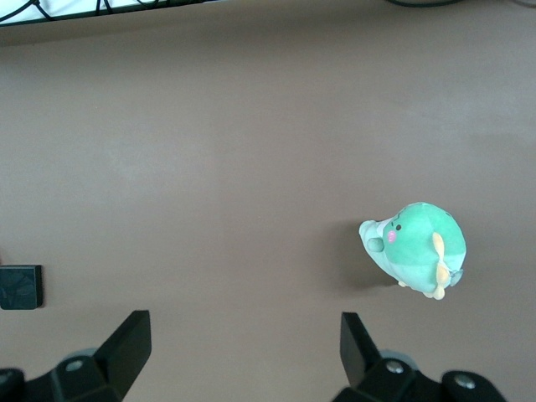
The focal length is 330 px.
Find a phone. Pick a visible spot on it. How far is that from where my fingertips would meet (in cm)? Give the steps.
Where the fingertips would meet: pixel (248, 320), depth ≈ 16.4 cm
Phone: pixel (18, 286), depth ≈ 61.4 cm
Forward = object depth - fingertip depth = 61.4 - 16.4 = 45.0 cm
Right of the fingertips ≈ -47.1 cm
Down from the fingertips ≈ 10.0 cm
Total distance = √(forward² + right² + down²) = √(45.0² + (-47.1)² + 10.0²) = 65.9 cm
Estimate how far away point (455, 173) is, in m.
0.59
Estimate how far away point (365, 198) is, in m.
0.60
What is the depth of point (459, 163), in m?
0.59
